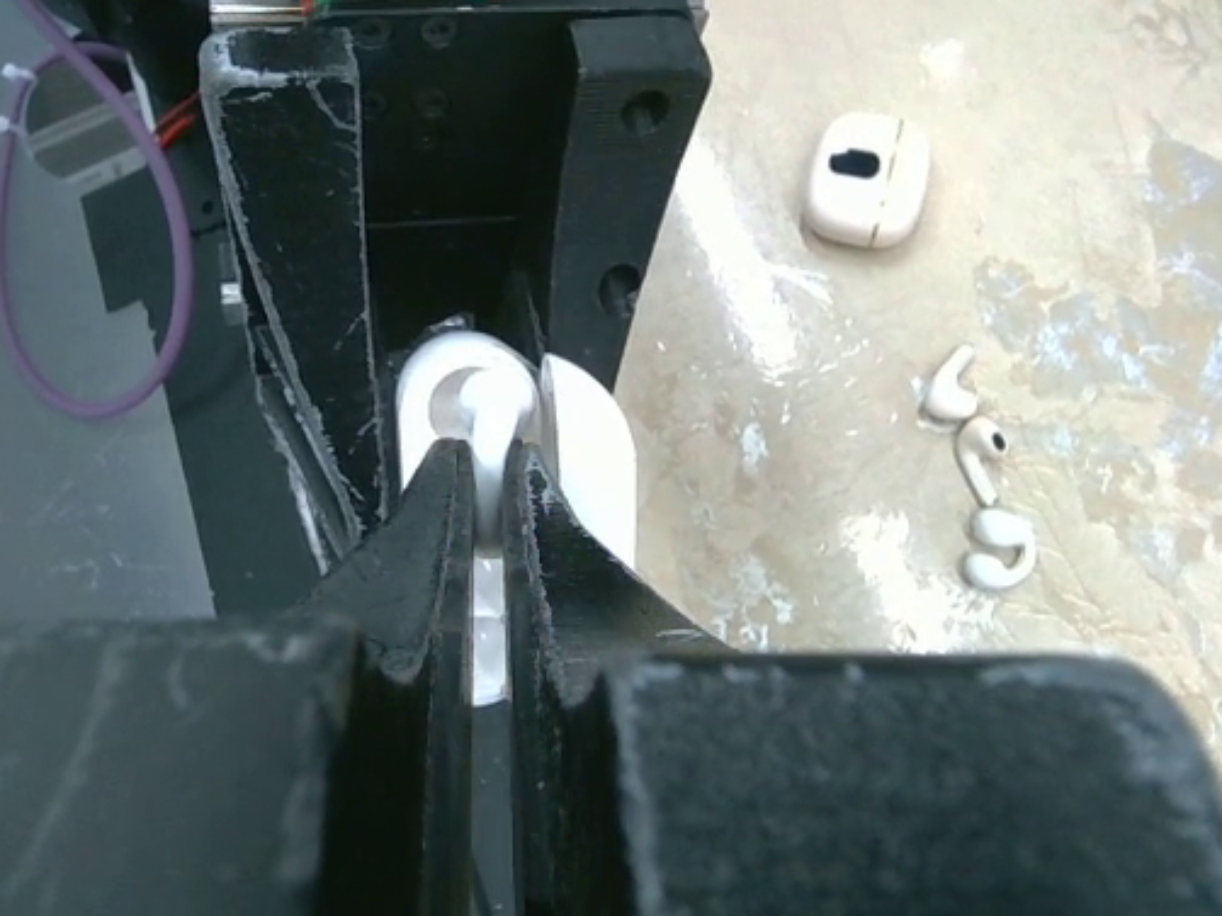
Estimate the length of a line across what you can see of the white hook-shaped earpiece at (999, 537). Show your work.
True span ≈ 2.8 cm
Edge pixels: (999, 509), (999, 589)
Span in pixels = 589 - 509 = 80 px
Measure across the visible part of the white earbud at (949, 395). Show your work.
True span ≈ 2.4 cm
Edge pixels: (949, 358), (949, 421)
Span in pixels = 421 - 358 = 63 px
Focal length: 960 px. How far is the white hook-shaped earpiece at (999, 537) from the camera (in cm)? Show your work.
Distance from the camera = focal length · true span / span in pixels = 960 · 2.8 / 80 = 33.6 cm
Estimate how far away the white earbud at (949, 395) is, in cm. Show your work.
Distance from the camera = focal length · true span / span in pixels = 960 · 2.4 / 63 = 36.6 cm
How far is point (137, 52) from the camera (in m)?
0.425
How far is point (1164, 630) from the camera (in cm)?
32.1
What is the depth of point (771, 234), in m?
0.391
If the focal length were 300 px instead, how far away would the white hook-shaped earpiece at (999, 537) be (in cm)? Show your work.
Distance from the camera = focal length · true span / span in pixels = 300 · 2.8 / 80 = 10.5 cm
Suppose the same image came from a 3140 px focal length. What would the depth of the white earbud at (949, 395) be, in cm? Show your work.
Distance from the camera = focal length · true span / span in pixels = 3140 · 2.4 / 63 = 119.6 cm
